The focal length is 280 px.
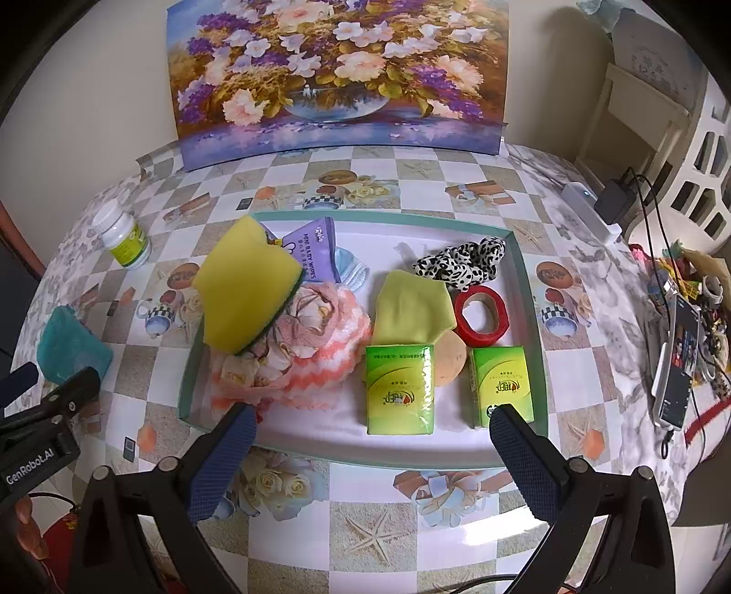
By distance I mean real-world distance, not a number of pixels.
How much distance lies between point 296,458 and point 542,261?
1.083 ft

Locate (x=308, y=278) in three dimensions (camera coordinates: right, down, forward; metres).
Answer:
(-0.053, -0.037, 0.234)

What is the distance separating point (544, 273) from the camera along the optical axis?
0.906ft

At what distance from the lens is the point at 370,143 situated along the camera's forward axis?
0.399 meters

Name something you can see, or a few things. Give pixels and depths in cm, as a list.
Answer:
- tray [521, 277]: 24.5 cm
- yellow sponge [246, 289]: 15.7 cm

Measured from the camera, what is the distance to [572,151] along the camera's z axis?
0.421 meters

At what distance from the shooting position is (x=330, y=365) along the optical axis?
19.6cm

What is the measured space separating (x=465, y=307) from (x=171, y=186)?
550 mm

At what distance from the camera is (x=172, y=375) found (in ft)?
0.744

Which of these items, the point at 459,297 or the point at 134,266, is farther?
the point at 134,266

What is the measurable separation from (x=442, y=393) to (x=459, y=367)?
1.03 inches

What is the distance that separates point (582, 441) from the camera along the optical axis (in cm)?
18.8

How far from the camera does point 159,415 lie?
20.7cm

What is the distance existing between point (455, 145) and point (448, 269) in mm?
319

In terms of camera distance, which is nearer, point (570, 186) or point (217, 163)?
point (570, 186)

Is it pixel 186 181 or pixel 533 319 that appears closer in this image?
pixel 533 319

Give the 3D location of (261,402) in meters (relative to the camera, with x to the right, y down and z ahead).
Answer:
(-0.081, 0.061, 0.194)

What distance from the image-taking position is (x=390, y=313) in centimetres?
22.2
